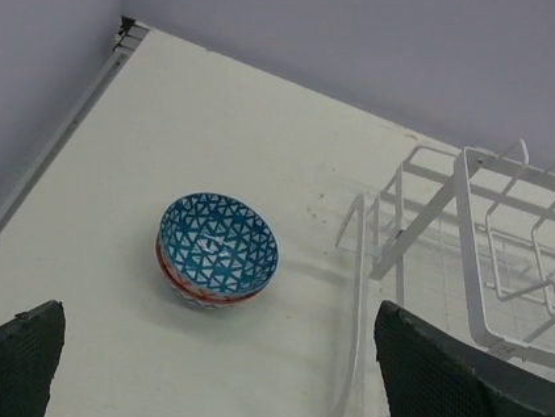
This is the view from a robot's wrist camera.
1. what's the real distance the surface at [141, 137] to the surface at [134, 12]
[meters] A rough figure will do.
0.26 m
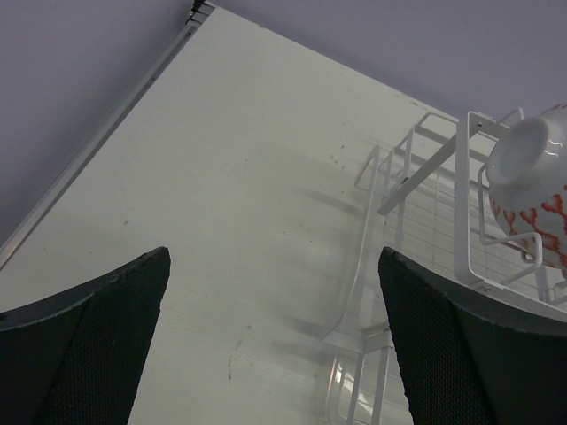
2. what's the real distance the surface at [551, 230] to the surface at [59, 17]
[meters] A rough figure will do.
0.48 m
